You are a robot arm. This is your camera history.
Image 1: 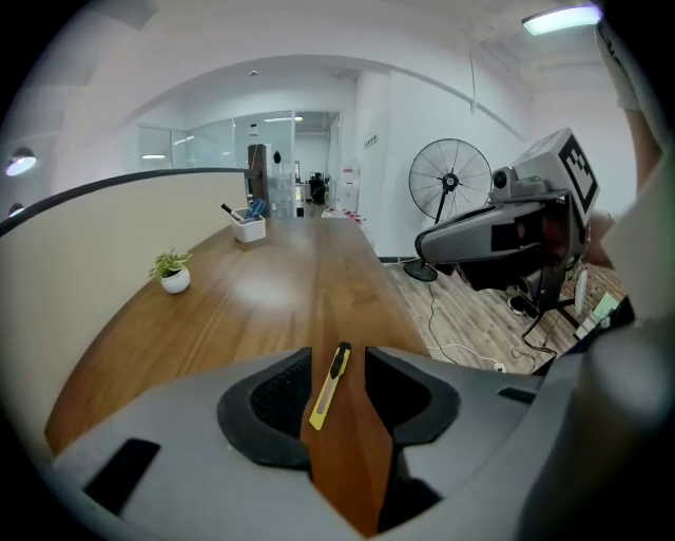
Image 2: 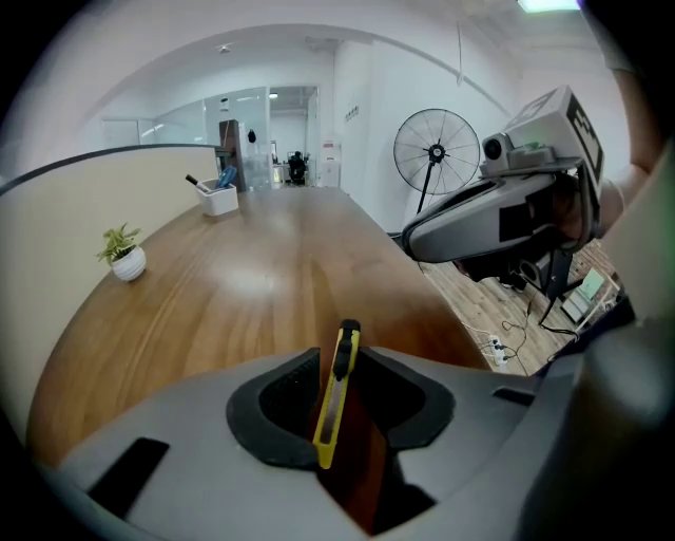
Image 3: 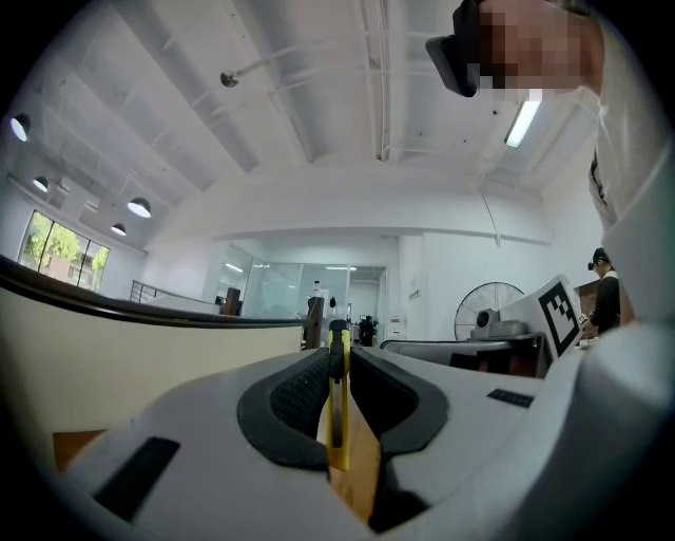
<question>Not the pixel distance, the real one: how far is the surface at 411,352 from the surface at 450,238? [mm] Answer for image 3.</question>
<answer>Roughly 2072mm.</answer>
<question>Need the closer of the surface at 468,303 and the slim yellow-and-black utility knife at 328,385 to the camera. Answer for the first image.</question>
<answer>The slim yellow-and-black utility knife at 328,385.</answer>
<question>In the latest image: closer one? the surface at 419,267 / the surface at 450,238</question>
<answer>The surface at 450,238.</answer>
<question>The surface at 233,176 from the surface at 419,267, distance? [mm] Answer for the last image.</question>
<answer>Roughly 3998mm.</answer>
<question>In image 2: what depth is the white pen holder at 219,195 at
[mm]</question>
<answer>Roughly 337mm.</answer>
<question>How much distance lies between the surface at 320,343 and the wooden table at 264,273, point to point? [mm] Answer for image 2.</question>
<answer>Roughly 108mm.</answer>
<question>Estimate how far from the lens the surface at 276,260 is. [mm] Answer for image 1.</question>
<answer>Roughly 375mm.</answer>
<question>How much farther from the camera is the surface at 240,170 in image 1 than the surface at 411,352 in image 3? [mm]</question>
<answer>727mm.</answer>
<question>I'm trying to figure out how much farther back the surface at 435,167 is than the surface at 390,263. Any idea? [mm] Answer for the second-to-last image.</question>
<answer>Roughly 1008mm.</answer>
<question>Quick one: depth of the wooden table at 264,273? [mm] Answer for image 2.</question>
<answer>Roughly 176mm.</answer>
